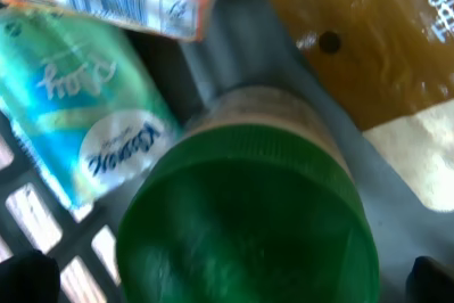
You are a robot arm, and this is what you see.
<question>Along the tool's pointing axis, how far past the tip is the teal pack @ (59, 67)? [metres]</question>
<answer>0.058 m</answer>
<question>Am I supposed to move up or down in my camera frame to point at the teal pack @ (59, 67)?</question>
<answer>up</answer>
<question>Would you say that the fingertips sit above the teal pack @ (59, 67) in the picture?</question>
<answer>no</answer>
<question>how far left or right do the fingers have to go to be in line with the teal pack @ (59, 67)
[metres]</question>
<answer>0.059 m to the left</answer>
